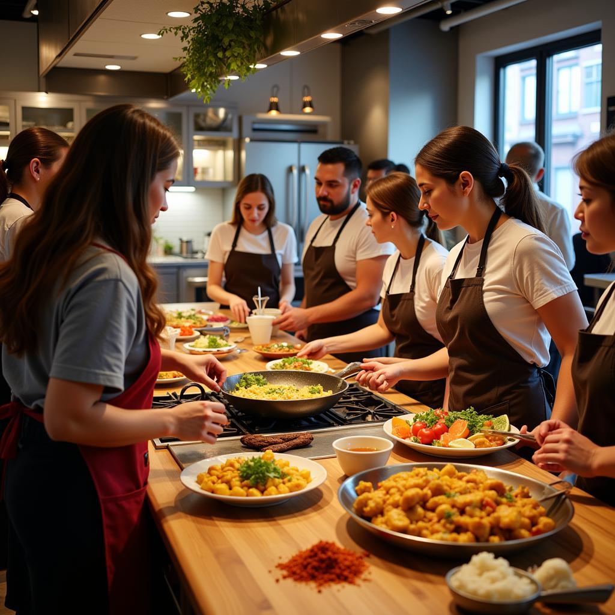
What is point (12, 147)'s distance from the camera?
308cm

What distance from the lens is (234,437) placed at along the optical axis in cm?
207

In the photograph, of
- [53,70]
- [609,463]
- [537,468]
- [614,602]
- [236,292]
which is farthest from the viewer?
[53,70]

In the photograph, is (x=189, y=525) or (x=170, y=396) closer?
(x=189, y=525)

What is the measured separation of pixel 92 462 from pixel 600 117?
5.15m

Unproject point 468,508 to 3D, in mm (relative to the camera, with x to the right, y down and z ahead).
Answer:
(305, 380, 1360)

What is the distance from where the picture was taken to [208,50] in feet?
12.9

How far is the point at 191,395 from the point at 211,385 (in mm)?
499

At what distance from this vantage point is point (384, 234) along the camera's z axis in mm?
3117

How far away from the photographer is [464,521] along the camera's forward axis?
52.2 inches

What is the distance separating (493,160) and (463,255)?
1.05 ft

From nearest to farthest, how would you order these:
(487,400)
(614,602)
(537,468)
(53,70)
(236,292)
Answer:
(614,602), (537,468), (487,400), (236,292), (53,70)

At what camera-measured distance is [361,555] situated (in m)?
1.37

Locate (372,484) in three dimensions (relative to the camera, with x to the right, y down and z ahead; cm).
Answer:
(14, 39, 158)

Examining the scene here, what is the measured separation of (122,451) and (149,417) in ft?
0.55

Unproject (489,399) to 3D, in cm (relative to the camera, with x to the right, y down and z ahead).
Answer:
(57, 29, 225)

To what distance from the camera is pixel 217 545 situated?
1.43 metres

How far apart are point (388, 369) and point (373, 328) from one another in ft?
2.42

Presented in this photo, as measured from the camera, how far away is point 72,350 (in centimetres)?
136

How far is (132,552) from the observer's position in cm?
165

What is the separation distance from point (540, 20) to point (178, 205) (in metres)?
3.94

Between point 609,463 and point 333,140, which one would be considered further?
point 333,140

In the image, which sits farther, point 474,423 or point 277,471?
point 474,423
